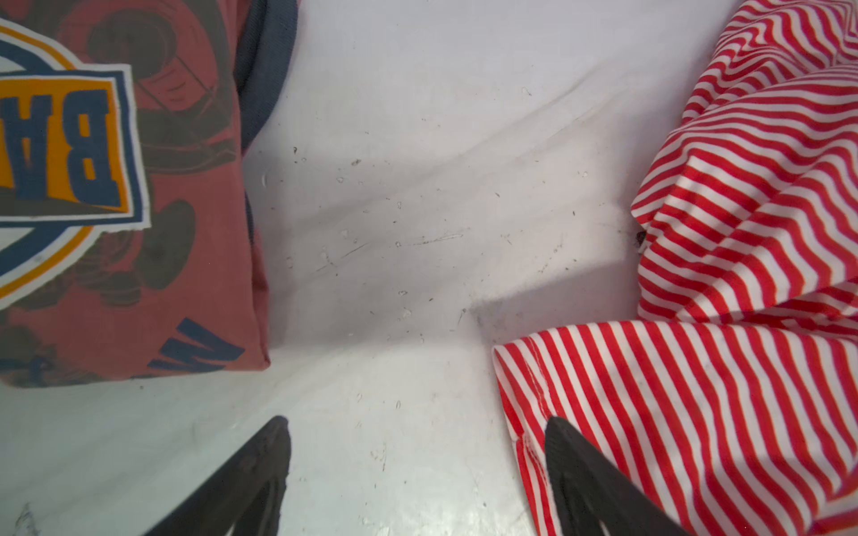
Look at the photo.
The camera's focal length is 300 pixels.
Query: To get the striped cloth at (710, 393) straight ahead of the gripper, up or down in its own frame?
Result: down
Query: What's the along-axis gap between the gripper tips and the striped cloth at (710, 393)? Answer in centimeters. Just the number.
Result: 3.5
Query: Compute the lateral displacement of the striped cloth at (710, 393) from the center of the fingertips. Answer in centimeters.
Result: right: 13.3
